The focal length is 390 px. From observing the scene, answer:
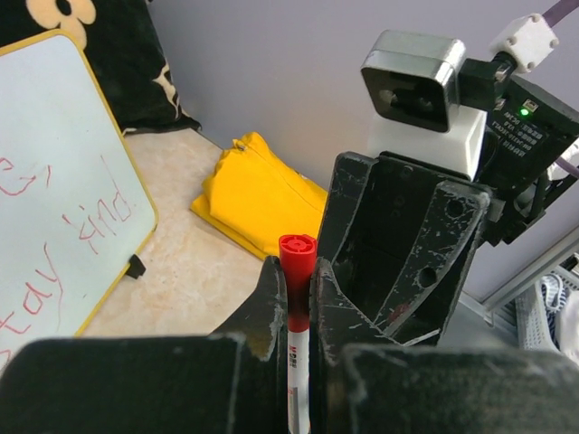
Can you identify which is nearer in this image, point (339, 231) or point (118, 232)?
point (339, 231)

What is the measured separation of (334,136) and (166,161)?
339 millimetres

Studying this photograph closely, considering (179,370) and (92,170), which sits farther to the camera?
(92,170)

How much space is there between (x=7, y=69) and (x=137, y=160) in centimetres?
35.3

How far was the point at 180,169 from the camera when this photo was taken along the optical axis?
75.0 cm

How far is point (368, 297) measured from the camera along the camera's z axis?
0.221 m

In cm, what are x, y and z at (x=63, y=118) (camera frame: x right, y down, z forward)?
(-24.6, -10.7, 43.0)

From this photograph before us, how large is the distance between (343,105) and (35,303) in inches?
23.96

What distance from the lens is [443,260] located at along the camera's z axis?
0.171 metres

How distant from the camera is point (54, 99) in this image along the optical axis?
16.46 inches

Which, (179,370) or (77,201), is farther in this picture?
(77,201)

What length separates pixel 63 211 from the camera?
0.427 metres

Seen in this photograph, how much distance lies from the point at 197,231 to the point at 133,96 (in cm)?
25.8

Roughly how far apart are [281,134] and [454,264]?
0.712 m

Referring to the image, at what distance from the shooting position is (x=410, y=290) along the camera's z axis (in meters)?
0.175

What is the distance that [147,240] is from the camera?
0.566m

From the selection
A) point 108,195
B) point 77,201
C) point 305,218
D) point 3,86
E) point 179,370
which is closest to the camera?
point 179,370

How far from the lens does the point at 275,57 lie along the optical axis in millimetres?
785

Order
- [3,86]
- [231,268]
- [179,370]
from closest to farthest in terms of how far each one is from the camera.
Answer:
[179,370], [3,86], [231,268]

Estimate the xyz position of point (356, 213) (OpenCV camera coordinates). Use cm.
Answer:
(3.5, -0.2, 20.0)

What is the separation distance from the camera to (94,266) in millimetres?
466

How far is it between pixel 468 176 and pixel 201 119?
2.698 ft

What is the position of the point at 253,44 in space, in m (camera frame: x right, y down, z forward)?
(-0.072, -0.348, 0.790)
